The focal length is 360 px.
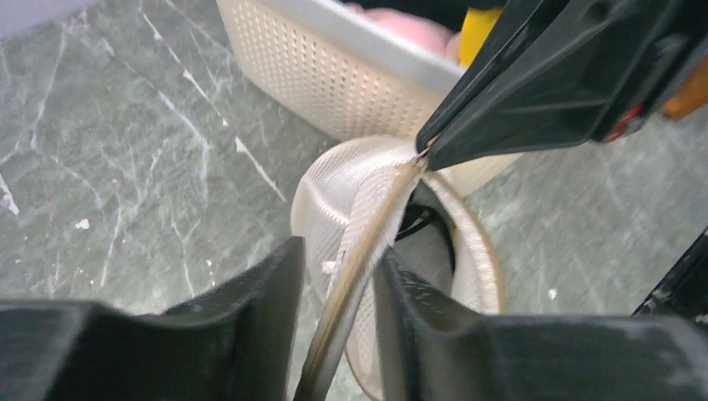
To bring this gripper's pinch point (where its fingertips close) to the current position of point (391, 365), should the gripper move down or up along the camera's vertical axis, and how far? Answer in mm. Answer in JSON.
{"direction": "down", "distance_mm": 23}

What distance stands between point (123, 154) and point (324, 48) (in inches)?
10.41

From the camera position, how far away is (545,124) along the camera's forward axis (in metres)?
0.168

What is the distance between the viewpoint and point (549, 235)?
0.419 m

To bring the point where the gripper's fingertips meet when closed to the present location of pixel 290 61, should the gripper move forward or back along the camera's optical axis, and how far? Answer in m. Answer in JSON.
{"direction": "forward", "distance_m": 0.189}

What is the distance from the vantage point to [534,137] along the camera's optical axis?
168 millimetres

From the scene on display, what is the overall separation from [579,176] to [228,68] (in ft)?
1.518

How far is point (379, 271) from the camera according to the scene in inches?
4.72

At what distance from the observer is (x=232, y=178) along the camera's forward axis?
402mm

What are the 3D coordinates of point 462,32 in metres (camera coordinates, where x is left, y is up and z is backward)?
(-0.106, 0.163, -0.345)

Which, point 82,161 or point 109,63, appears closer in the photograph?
point 82,161

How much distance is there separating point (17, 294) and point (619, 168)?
68.7cm

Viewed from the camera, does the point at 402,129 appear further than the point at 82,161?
No

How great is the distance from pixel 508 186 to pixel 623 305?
18.1 centimetres

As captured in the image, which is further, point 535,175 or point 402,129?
point 535,175

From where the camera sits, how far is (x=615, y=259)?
1.370 feet

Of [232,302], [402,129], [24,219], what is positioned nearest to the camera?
[232,302]

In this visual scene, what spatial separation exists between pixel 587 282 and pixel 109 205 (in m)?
0.530

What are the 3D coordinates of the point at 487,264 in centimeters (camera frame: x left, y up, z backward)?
(-6.0, -2.7, -16.0)

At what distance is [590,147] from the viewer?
18.47 inches

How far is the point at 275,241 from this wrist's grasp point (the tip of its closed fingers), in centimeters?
24.6

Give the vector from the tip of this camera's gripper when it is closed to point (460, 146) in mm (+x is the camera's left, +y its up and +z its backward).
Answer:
(-54, 42, -11)

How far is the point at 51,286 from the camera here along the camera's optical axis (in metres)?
0.344

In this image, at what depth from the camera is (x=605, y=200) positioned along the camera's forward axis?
0.444 m

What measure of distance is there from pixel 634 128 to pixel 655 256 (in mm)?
361

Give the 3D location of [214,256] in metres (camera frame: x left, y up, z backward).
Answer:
(0.142, -0.055, -0.371)

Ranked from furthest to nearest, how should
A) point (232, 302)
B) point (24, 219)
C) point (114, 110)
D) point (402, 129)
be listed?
point (114, 110)
point (24, 219)
point (402, 129)
point (232, 302)
